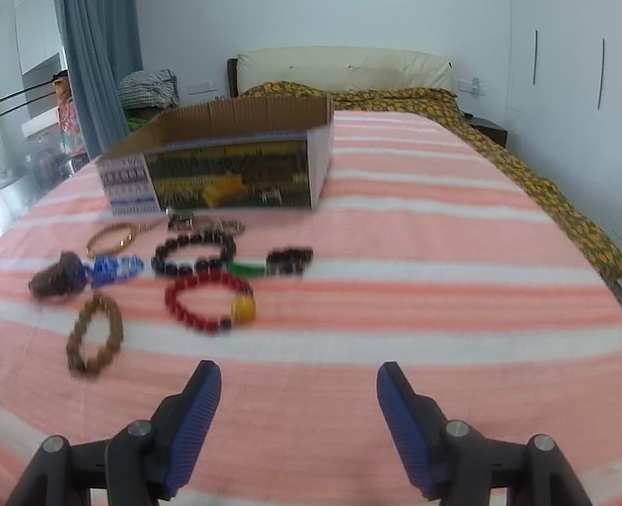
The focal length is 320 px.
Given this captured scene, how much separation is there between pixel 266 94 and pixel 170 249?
2027mm

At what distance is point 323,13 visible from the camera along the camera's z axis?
1921 millimetres

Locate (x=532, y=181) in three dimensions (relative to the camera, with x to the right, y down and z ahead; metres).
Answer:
(0.974, -0.339, 1.114)

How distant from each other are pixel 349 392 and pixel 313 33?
2.587 m

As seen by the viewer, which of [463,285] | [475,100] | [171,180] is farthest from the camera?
[475,100]

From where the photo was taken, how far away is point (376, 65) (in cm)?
203.7

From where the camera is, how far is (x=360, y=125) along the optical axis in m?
0.646

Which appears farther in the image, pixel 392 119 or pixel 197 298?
pixel 392 119

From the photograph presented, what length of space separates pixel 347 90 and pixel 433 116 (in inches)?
26.04

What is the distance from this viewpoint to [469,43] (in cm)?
196.6

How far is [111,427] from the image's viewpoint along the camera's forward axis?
0.136m

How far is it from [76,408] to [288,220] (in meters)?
0.251

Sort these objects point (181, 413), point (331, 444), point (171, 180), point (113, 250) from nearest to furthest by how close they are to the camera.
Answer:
point (181, 413)
point (331, 444)
point (113, 250)
point (171, 180)

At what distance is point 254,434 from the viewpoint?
0.141m

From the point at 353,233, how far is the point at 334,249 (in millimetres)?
31

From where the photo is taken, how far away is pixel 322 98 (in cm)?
43.3

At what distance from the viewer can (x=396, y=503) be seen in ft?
0.351

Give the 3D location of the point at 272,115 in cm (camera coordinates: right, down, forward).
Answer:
(-5.8, -21.4, 45.6)

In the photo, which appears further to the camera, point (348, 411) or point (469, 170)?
point (469, 170)

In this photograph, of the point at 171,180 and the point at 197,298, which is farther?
the point at 171,180

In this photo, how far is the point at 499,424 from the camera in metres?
0.133

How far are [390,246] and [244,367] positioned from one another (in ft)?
0.538

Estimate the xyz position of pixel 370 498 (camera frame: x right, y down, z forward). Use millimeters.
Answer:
(29, 111, 111)
